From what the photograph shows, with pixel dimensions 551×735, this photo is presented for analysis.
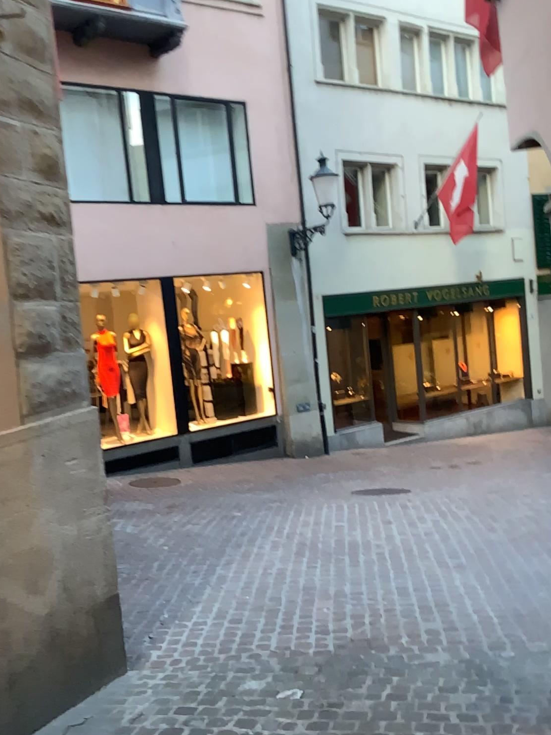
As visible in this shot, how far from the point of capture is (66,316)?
3.85 m

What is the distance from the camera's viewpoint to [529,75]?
4.10 meters

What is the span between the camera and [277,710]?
3.43 m

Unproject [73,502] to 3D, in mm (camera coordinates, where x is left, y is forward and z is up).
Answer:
(968, 3781, -644)

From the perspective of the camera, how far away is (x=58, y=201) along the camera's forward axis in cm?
382

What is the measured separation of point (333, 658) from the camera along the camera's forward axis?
158 inches

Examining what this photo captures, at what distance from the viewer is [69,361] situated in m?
3.83

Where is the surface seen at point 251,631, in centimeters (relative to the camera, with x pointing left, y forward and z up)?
(14, 445, -149)

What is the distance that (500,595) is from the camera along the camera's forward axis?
4.84m

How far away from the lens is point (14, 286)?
3456 millimetres

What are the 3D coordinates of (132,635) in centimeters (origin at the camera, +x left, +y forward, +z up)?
(82, 455, -154)

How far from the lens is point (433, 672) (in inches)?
147

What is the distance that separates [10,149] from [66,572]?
6.40ft

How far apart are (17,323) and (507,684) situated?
271 cm
